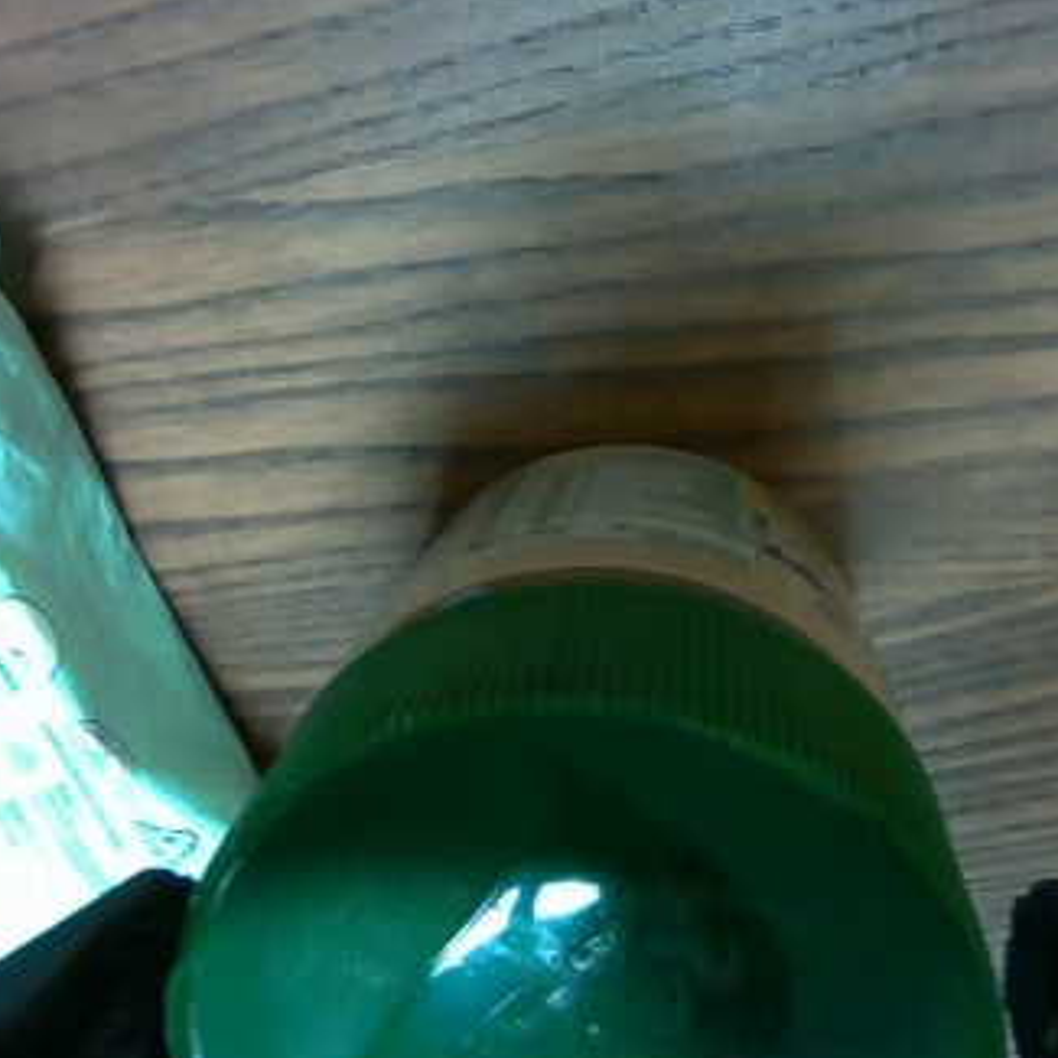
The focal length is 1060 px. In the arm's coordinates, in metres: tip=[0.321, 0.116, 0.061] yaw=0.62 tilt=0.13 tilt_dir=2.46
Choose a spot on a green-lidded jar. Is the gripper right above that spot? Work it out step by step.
Green-lidded jar: at (584, 906)
Going straight down, the gripper lands at: (613, 929)
Error right in the picture ≈ -0.002 m
Error up in the picture ≈ 0.016 m
Picture right, in the arm's axes = (cos(yaw), sin(yaw)) = (cos(0.62), sin(0.62)) = (0.814, 0.581)
Picture up, in the arm's axes = (-sin(yaw), cos(yaw)) = (-0.581, 0.814)
Move = error right × picture right + error up × picture up = -0.002 × (0.814, 0.581) + 0.016 × (-0.581, 0.814) = (-0.011, 0.012) m
Target = tip + move = (0.321, 0.116) + (-0.011, 0.012) = (0.310, 0.128) m
Distance to move = √((-0.011)² + 0.012²) = 0.016 m
Lined up (within 0.02 m)? 0.016 < 0.02, so yes
